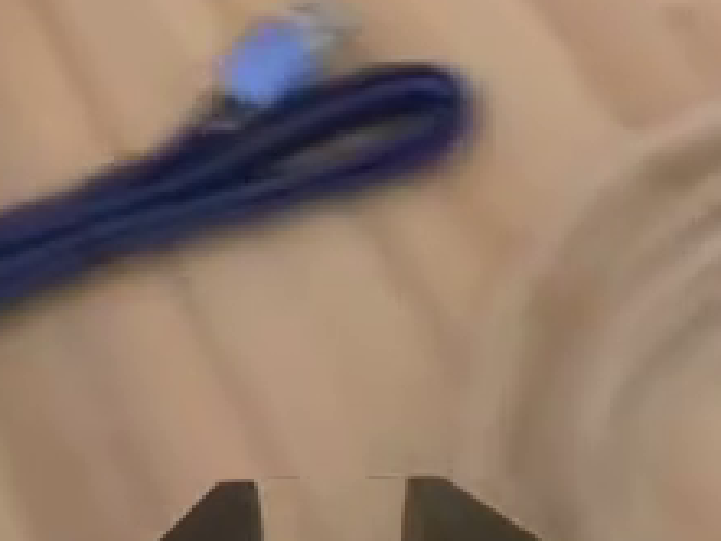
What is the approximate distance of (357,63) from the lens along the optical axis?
231 millimetres

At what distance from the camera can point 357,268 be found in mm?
217

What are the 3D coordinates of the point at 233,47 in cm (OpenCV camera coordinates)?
(-2.8, -4.9, 23.4)

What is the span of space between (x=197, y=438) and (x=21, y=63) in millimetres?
96

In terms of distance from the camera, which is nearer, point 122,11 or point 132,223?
point 132,223

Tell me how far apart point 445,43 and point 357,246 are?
4.8 cm

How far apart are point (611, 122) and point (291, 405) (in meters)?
0.09

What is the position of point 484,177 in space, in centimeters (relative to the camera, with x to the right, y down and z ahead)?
(2.4, -1.9, 22.1)

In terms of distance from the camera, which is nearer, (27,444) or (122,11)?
(27,444)

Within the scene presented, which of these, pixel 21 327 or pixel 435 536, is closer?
pixel 435 536

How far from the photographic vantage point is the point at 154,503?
0.20m

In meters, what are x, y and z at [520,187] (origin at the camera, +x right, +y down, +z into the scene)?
(0.031, -0.016, 0.220)

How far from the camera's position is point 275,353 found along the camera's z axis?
0.21 m

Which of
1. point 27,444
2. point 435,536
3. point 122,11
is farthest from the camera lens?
point 122,11

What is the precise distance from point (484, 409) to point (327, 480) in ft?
0.11

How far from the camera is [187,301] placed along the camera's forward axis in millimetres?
216

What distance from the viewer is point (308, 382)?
8.27 inches

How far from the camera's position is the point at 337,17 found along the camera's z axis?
0.23m

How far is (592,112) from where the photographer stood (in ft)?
0.74

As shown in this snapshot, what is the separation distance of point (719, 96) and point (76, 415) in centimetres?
14.5

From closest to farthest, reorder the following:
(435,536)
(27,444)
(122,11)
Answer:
(435,536)
(27,444)
(122,11)

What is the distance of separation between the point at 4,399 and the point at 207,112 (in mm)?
73

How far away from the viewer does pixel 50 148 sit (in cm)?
22.9
